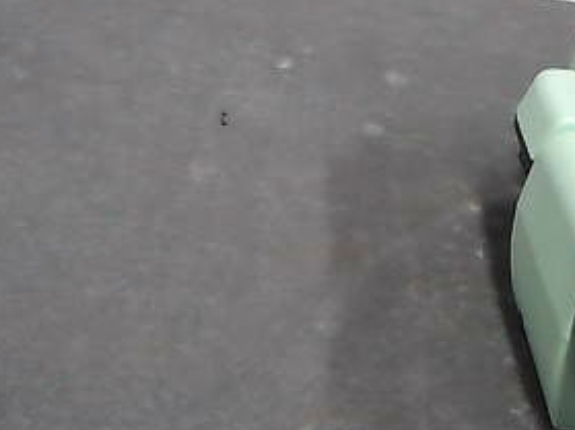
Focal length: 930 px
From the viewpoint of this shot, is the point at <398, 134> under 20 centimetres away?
No.
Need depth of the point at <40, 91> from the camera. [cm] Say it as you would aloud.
Forty-six centimetres.
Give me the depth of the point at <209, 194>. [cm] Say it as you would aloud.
Forty centimetres.
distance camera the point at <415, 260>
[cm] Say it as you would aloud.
Thirty-eight centimetres.
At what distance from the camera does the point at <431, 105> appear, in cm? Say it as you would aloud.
Fifty-one centimetres.
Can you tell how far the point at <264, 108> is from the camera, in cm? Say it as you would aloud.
Forty-eight centimetres.
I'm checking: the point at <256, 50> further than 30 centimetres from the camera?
Yes.
